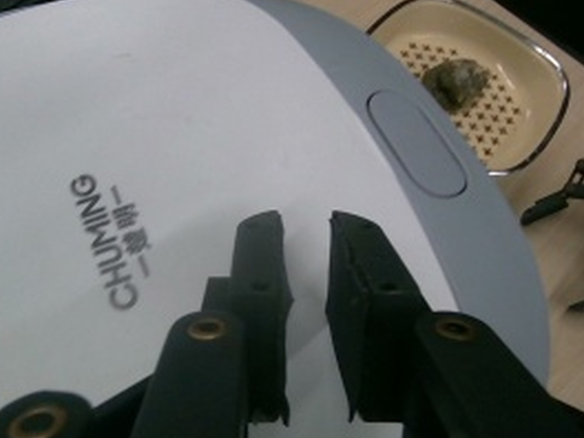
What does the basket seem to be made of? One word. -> Plastic
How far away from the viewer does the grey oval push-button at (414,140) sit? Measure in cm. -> 15.0 centimetres.
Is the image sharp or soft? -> Slightly soft and grainy
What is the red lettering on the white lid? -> It reads CHUMING, but it's grey
